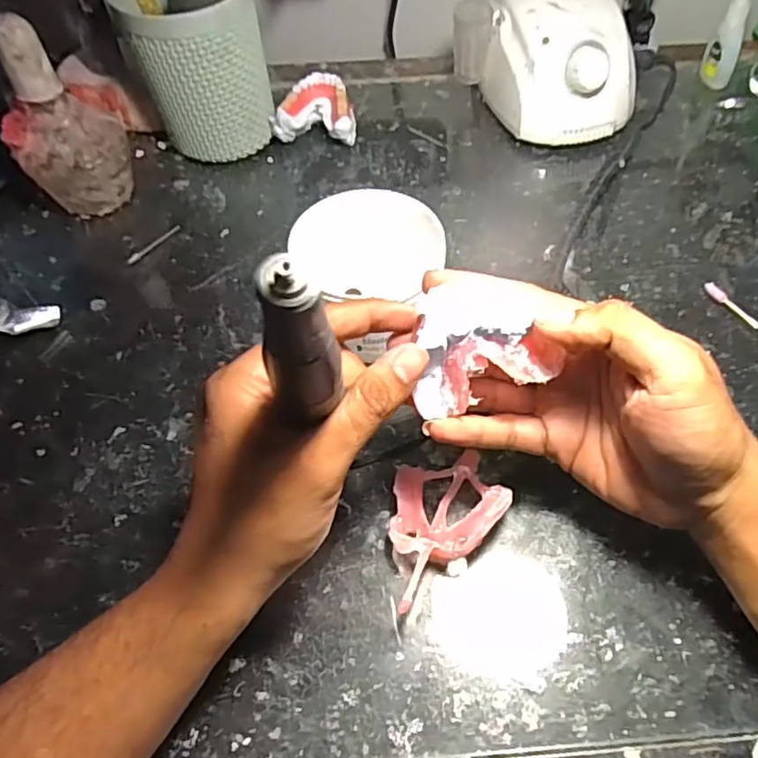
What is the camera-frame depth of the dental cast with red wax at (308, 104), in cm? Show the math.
Opposite edges: (271, 121), (356, 121)
True span across the view ≈ 7.0 cm
Span in pixels = 356 − 271 = 85 px
Focal length ≈ 600 px
Distance = focal length × true span ÷ span in pixels = 600 × 7.0 ÷ 85 = 49.4 cm
